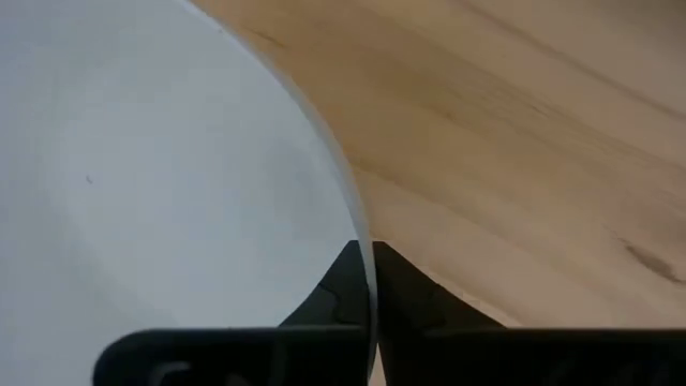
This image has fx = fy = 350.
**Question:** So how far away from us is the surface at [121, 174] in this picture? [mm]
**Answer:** 146 mm

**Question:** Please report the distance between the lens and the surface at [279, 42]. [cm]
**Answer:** 16 cm

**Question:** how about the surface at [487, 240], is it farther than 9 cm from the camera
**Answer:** yes

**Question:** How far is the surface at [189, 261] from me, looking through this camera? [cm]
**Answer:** 15 cm

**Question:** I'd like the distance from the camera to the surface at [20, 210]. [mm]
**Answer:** 144 mm

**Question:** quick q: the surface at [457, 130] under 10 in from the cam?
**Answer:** yes

